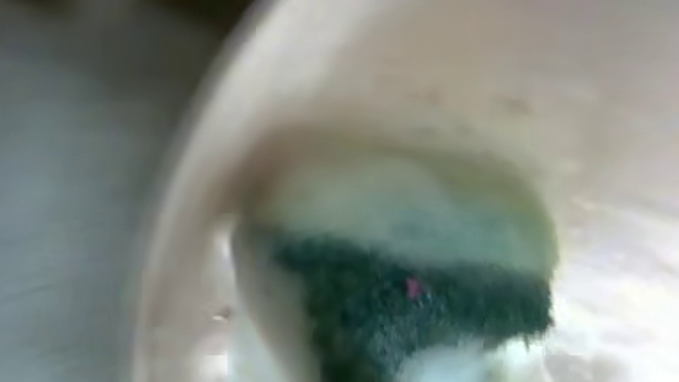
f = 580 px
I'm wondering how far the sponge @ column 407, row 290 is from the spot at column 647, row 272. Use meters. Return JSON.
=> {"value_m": 0.042}
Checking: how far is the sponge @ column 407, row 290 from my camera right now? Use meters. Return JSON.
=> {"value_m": 0.090}
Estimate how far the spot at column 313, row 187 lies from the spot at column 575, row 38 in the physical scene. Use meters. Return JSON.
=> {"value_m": 0.047}
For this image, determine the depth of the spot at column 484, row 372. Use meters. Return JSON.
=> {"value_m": 0.098}
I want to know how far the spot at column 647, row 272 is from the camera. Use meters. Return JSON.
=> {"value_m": 0.095}
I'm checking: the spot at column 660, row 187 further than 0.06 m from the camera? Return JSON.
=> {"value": true}
